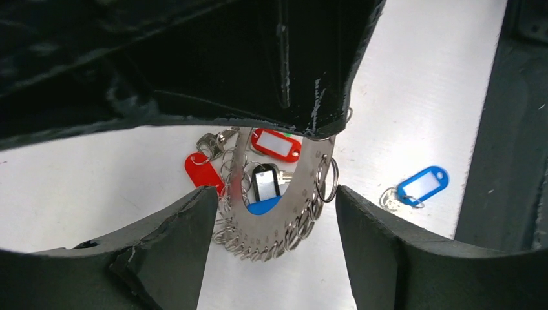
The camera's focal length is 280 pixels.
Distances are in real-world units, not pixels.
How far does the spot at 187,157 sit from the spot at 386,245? Somewhere around 22.6 cm.
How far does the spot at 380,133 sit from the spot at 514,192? Somewhere around 12.1 cm.
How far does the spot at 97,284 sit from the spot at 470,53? Somewhere around 33.1 cm.
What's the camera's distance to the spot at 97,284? That's 5.4 cm.
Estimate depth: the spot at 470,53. Somewhere near 26.6 cm.
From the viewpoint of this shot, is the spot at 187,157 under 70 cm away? yes
